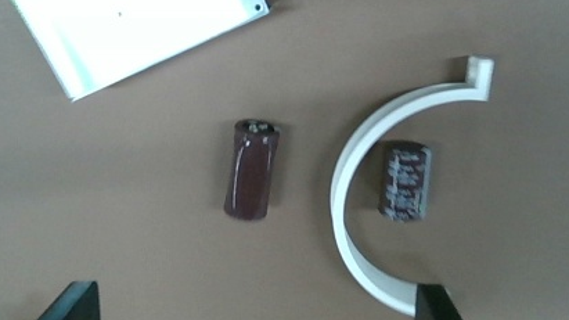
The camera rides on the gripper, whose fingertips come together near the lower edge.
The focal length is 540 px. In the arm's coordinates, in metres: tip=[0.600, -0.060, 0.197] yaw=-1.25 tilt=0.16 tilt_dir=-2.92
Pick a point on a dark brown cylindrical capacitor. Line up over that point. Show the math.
Dark brown cylindrical capacitor: at (256, 137)
Where the gripper would land: (279, 136)
Error right in the picture ≈ -0.014 m
Error up in the picture ≈ 0.002 m
Picture right, in the arm's axes = (cos(yaw), sin(yaw)) = (cos(-1.25), sin(-1.25)) = (0.315, -0.949)
Picture up, in the arm's axes = (-sin(yaw), cos(yaw)) = (0.949, 0.315)
Move = error right × picture right + error up × picture up = -0.014 × (0.315, -0.949) + 0.002 × (0.949, 0.315) = (-0.003, 0.014) m
Goal = tip + move = (0.600, -0.060) + (-0.003, 0.014) = (0.597, -0.046) m
Length of the move = √((-0.003)² + 0.014²) = 0.014 m
Lined up already (within 0.02 m)? 0.014 < 0.02, so yes
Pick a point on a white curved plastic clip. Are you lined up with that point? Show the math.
White curved plastic clip: at (389, 290)
Where the gripper would land: (279, 136)
Error right in the picture ≈ 0.075 m
Error up in the picture ≈ -0.114 m
Picture right, in the arm's axes = (cos(yaw), sin(yaw)) = (cos(-1.25), sin(-1.25)) = (0.315, -0.949)
Picture up, in the arm's axes = (-sin(yaw), cos(yaw)) = (0.949, 0.315)
Move = error right × picture right + error up × picture up = 0.075 × (0.315, -0.949) + (-0.114) × (0.949, 0.315) = (-0.085, -0.107) m
Goal = tip + move = (0.600, -0.060) + (-0.085, -0.107) = (0.515, -0.167) m
Length of the move = √((-0.085)² + (-0.107)²) = 0.137 m
Lined up (within 0.02 m)? 0.137 ≥ 0.02, so no
